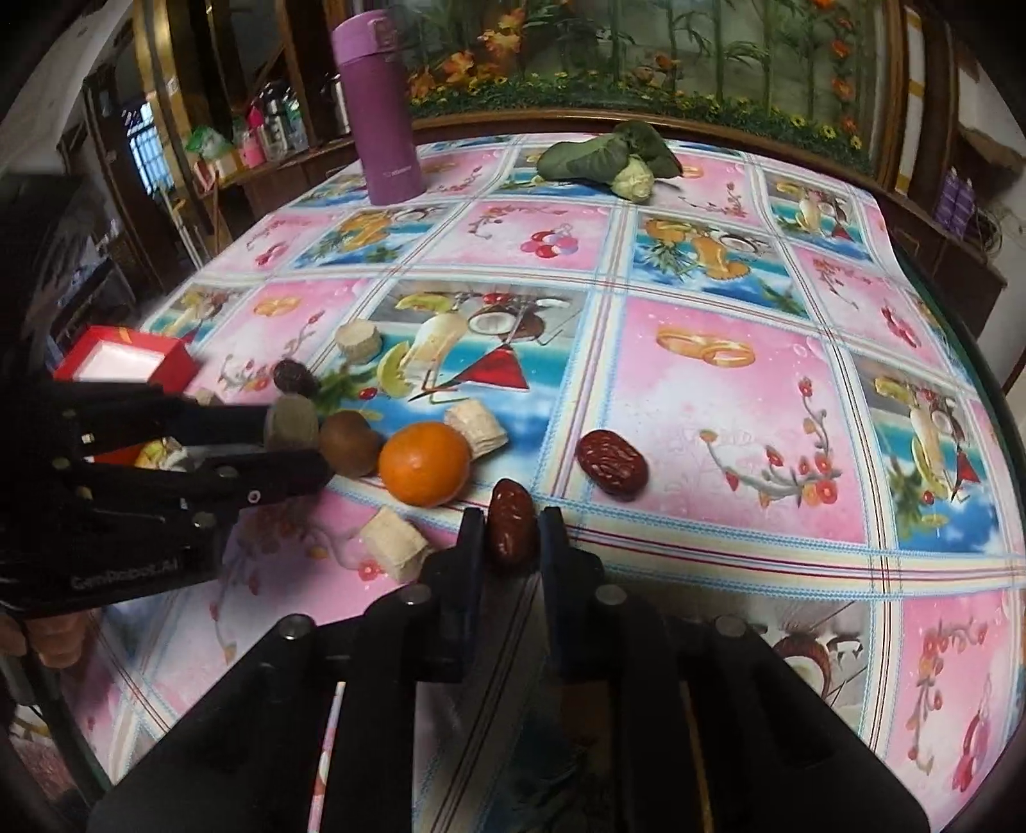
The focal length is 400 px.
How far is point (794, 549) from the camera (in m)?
0.112
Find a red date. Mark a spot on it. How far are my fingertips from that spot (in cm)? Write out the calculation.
Where the fingertips would meet: pixel (511, 531), depth ~ 12.9 cm
Red date: pixel (511, 528), depth ~ 11.4 cm
Ahead = object depth - fingertip depth = 11.4 - 12.9 = -1.5 cm
Right of the fingertips ~ 0.0 cm
Down from the fingertips ~ -0.5 cm
Straight-line distance = sqrt(ahead**2 + right**2 + down**2) = sqrt((-1.5)**2 + 0.0**2 + (-0.5)**2) = 1.6 cm
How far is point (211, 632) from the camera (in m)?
0.108
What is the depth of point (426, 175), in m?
0.409
